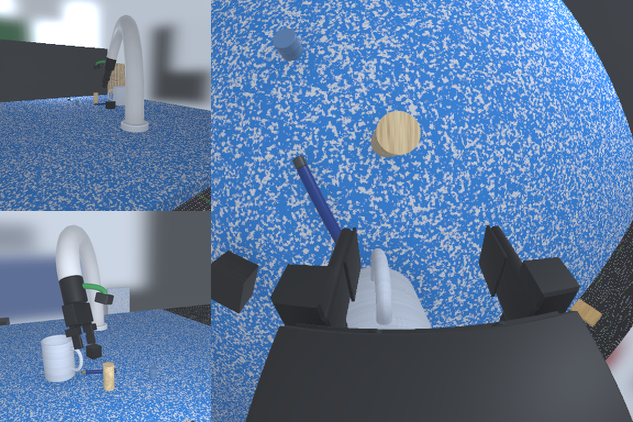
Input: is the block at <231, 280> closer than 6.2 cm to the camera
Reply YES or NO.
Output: NO
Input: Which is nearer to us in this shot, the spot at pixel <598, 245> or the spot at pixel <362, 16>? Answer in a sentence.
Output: It's the spot at pixel <362, 16>.
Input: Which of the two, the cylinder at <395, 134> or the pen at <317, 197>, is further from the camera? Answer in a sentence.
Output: It's the pen.
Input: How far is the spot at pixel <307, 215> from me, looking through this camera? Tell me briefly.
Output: 19.6 cm, roughly.
